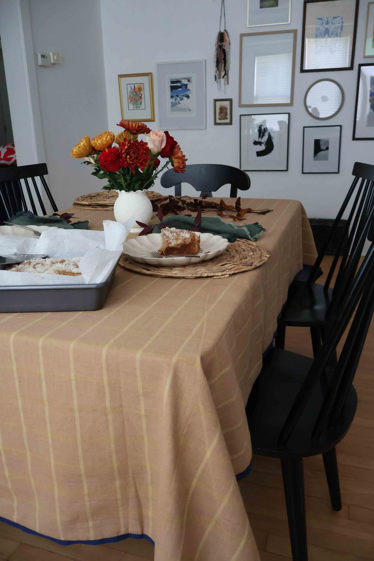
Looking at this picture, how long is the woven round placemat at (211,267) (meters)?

0.36 metres

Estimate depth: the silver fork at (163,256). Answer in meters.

1.52 metres

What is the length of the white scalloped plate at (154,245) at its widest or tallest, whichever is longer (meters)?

0.26 metres

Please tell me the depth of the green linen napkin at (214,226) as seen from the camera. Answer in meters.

1.74 metres

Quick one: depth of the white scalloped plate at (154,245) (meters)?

1.63 metres

